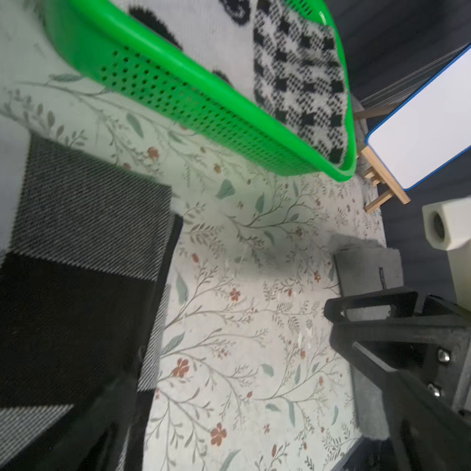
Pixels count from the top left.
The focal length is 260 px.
1. how far left or right do the fingers have to go to be in line with the basket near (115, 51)
Answer in centimetres.
9.5 centimetres to the left
2. would 30 centimetres of forward travel leave the gripper short of the basket
Answer yes or no.
no
